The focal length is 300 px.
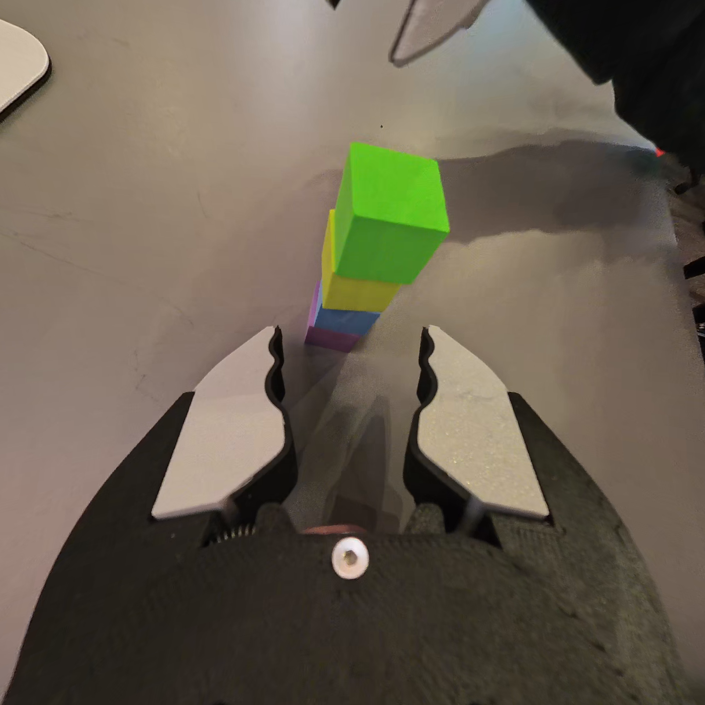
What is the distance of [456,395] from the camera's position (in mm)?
87

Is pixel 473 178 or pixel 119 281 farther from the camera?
pixel 473 178

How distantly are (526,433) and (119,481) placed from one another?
96 millimetres

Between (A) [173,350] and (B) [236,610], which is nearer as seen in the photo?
(B) [236,610]

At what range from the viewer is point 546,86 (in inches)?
12.93

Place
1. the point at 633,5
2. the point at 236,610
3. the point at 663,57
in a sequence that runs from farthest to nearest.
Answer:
the point at 663,57 → the point at 633,5 → the point at 236,610

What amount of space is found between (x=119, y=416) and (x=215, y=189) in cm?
13.8

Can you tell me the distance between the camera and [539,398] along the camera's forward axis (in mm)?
189

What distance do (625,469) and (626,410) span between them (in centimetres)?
4.2

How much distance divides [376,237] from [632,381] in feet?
0.81

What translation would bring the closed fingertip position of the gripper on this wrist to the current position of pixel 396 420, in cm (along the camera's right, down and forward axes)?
(2.4, 4.8, 1.8)

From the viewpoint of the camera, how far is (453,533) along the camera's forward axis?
6.9 cm

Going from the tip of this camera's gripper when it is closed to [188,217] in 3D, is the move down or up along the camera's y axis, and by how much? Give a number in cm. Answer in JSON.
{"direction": "up", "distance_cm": 6.7}

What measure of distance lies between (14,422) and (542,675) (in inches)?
7.14

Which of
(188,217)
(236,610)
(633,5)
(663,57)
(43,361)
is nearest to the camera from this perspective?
(236,610)

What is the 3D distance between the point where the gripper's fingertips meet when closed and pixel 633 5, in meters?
0.29

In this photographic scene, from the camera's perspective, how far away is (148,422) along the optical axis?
0.431 feet

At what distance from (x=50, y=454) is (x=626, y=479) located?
0.30 metres

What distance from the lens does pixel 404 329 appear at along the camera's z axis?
7.12 inches

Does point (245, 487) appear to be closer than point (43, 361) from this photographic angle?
Yes

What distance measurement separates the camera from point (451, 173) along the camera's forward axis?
0.24 m

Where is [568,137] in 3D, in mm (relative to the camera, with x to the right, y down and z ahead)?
(222, -221, 304)

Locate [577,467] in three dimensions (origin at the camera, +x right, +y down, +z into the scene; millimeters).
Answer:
(51, 26, 68)

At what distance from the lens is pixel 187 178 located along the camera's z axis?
177 mm

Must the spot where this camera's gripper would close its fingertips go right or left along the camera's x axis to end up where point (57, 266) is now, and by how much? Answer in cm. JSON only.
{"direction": "left", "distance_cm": 14.2}

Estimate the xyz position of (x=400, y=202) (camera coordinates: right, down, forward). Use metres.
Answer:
(0.012, -0.038, 0.075)

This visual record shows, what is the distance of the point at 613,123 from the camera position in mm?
340
